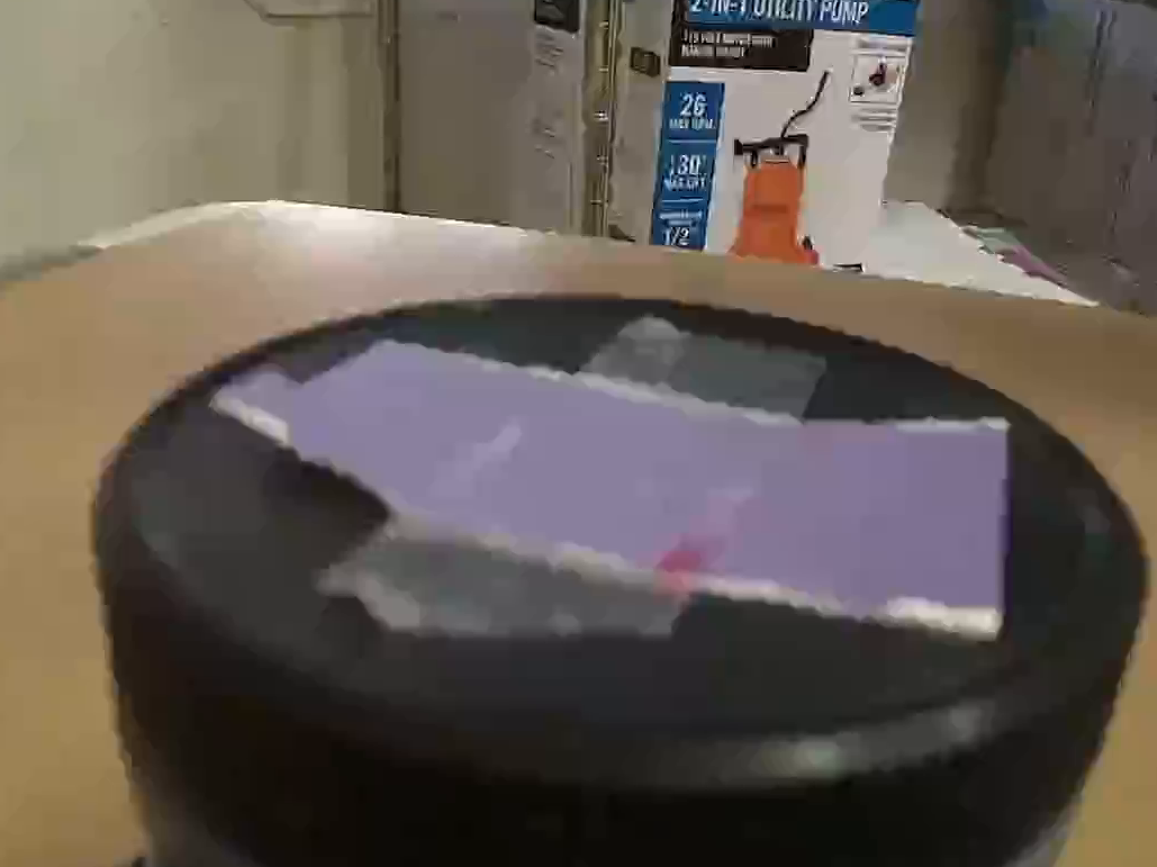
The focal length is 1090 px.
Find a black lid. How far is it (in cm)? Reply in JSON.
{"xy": [764, 776], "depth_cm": 5.5}
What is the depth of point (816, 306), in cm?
38.5
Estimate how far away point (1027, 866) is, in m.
0.07
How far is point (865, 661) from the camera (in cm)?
6.1
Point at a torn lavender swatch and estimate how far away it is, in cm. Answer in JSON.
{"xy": [864, 521], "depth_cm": 7.5}
